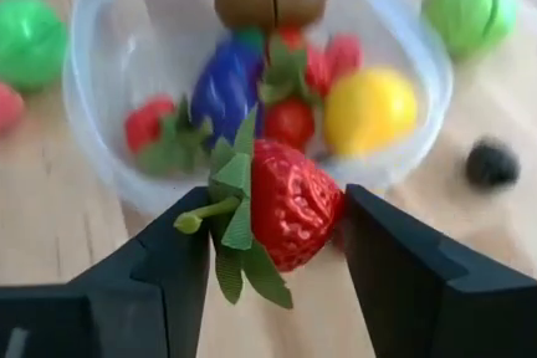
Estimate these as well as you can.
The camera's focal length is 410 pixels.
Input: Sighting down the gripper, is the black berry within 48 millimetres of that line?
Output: No
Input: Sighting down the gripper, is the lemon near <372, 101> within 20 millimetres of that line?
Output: No
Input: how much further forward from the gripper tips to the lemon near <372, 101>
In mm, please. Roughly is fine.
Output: 74 millimetres
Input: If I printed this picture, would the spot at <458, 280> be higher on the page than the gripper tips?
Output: No
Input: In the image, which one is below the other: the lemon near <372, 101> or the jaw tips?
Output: The jaw tips
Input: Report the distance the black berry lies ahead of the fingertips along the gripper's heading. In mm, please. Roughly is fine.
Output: 80 millimetres
